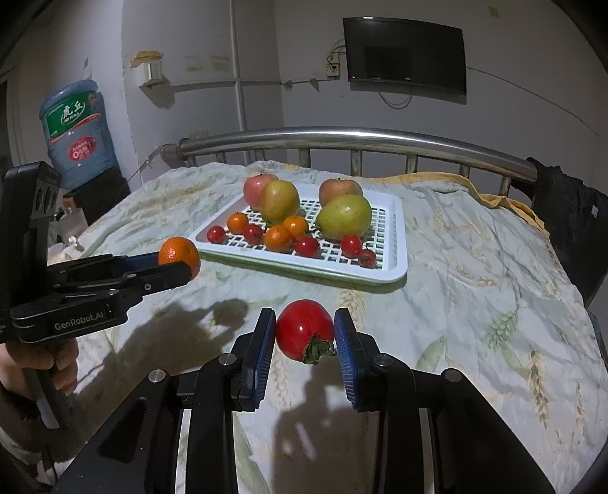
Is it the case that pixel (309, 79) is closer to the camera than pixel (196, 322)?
no
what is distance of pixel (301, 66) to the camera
128.8 centimeters
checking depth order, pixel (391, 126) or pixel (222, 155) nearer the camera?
pixel (222, 155)
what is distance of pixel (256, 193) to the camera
41.7 centimeters
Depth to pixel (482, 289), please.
25.3 centimeters
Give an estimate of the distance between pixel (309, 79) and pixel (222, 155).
111.5 centimeters
